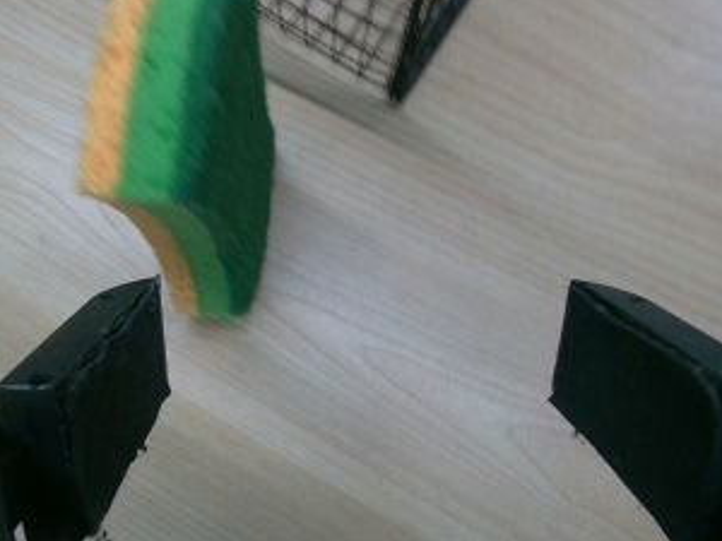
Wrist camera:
1. In terms of distance from the camera, does point (42, 412) exceed point (463, 39)? Return a boolean.
False
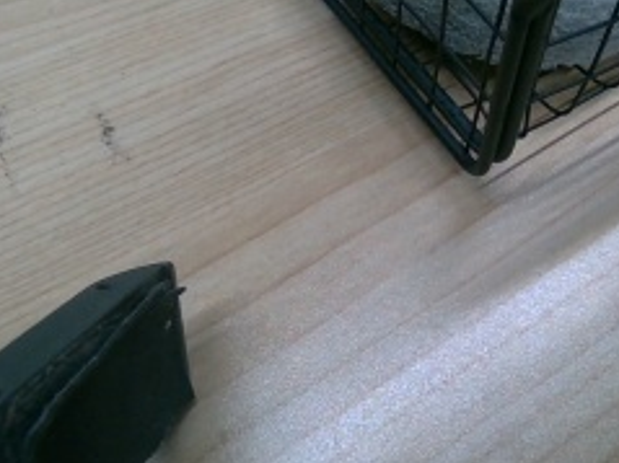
2. In terms of distance from the camera, does point (363, 280) exceed point (327, 86)? Return a boolean.
False
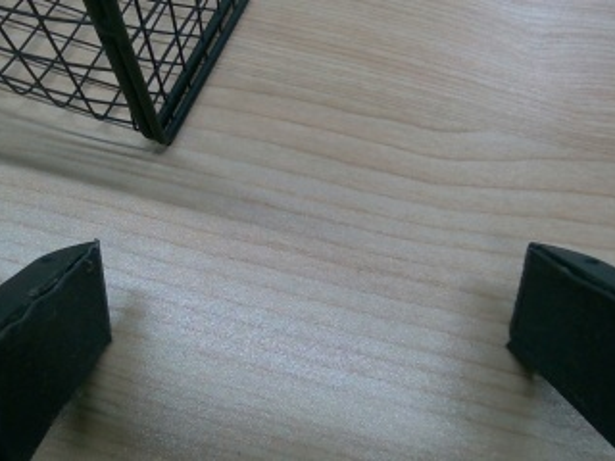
3. In terms of distance from the camera, does point (298, 248) exceed point (52, 396)? Return a boolean.
True
